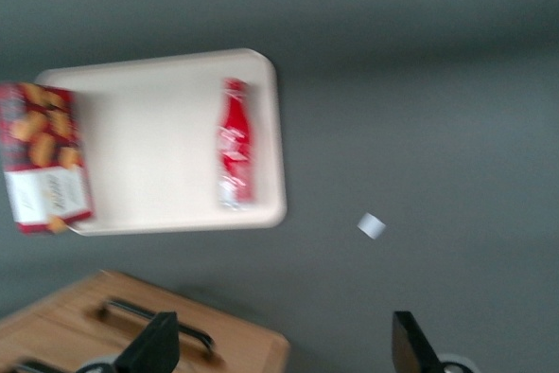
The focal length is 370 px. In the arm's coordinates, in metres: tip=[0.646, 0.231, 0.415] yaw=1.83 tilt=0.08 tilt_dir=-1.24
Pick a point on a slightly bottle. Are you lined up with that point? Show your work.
Slightly bottle: at (235, 183)
Going straight down, the gripper lands at: (321, 190)
Error right in the picture ≈ -0.123 m
Error up in the picture ≈ 0.019 m
Picture right, in the arm's axes = (cos(yaw), sin(yaw)) = (cos(1.83), sin(1.83)) = (-0.256, 0.967)
Picture up, in the arm's axes = (-sin(yaw), cos(yaw)) = (-0.967, -0.256)
Move = error right × picture right + error up × picture up = -0.123 × (-0.256, 0.967) + 0.019 × (-0.967, -0.256) = (0.013, -0.124) m
New position = tip + move = (0.646, 0.231) + (0.013, -0.124) = (0.659, 0.107) m
Distance to move = √(0.013² + (-0.124)²) = 0.125 m
Lined up (within 0.02 m)? 0.125 ≥ 0.02, so no
